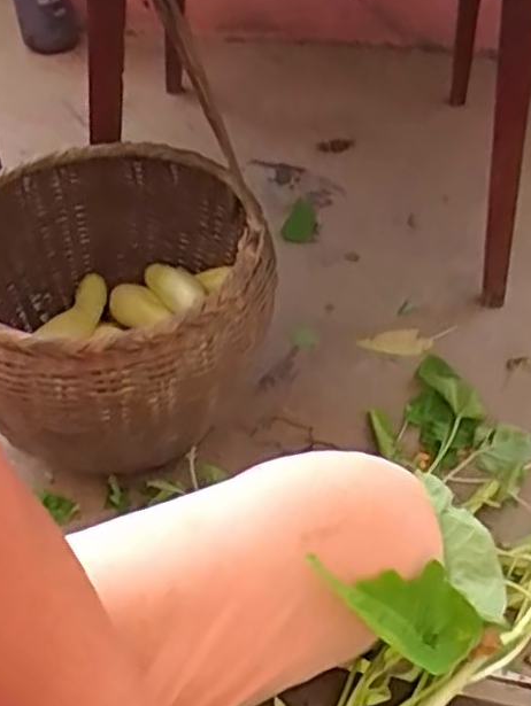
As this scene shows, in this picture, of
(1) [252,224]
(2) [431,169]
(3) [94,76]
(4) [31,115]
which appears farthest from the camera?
(4) [31,115]

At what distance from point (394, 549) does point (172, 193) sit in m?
0.767

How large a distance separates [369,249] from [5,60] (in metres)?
0.827

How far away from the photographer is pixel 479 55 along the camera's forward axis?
5.358 feet

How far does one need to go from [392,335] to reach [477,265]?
0.694 feet

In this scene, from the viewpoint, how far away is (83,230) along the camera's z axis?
108.8 cm

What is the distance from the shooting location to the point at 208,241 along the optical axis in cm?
107.7

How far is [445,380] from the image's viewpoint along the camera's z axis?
1.114 meters

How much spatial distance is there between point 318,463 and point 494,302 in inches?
34.86

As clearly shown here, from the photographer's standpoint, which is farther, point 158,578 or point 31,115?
point 31,115

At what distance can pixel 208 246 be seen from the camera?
107.9 centimetres

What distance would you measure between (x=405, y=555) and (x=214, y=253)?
2.372 ft

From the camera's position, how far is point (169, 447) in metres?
0.864

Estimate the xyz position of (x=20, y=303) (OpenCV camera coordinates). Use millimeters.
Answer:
(-334, -67, 1053)

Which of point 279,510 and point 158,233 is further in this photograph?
point 158,233

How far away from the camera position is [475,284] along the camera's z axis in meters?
1.234

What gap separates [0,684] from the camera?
32.4cm

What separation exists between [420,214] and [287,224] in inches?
9.07

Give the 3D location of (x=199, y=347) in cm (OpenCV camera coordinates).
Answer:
(-6.8, -0.6, 80.5)

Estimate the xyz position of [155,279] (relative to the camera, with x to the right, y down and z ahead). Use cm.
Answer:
(-14.9, -9.9, 105.7)

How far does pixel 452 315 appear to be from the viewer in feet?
4.102

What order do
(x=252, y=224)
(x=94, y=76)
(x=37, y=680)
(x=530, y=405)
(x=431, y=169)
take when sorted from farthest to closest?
(x=431, y=169)
(x=530, y=405)
(x=94, y=76)
(x=252, y=224)
(x=37, y=680)
